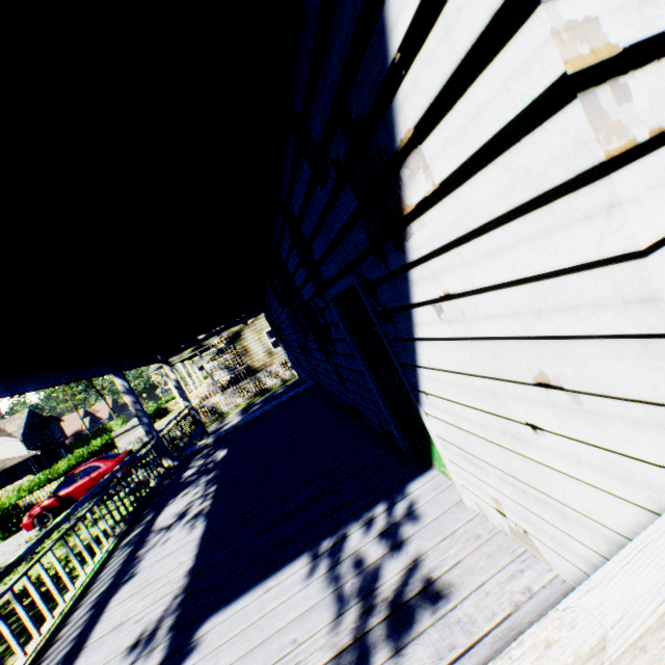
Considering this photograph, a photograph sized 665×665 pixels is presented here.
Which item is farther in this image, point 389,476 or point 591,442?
point 389,476

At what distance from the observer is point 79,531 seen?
11922 millimetres

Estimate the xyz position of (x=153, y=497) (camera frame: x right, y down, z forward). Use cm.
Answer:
(-420, 386, 779)

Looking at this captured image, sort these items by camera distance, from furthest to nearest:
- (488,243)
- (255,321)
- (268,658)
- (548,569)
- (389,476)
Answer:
(255,321) → (389,476) → (268,658) → (548,569) → (488,243)

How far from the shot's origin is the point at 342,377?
5.69 metres

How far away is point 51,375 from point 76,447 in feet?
265

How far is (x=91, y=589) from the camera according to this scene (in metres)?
4.87

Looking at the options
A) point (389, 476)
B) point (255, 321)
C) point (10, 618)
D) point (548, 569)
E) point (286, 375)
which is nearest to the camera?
point (548, 569)

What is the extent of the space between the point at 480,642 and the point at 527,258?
2182 mm

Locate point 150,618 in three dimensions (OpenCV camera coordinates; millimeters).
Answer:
(-1960, 3077, 3574)

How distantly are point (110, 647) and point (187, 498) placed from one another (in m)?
3.20

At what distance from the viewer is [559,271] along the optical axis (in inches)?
41.9

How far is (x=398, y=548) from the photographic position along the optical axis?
2848mm

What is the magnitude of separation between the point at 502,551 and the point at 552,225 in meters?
2.38

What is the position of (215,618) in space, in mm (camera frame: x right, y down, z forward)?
(-1091, 2672, 3104)

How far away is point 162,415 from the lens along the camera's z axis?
43906 mm

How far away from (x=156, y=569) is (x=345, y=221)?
5.16 metres

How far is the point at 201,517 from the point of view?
539 cm

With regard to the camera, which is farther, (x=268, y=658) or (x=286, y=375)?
(x=286, y=375)

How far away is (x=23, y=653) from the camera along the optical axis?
3773 mm

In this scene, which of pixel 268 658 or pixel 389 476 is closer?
pixel 268 658

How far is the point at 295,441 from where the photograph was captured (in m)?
6.68

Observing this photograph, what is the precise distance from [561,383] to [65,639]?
19.6ft
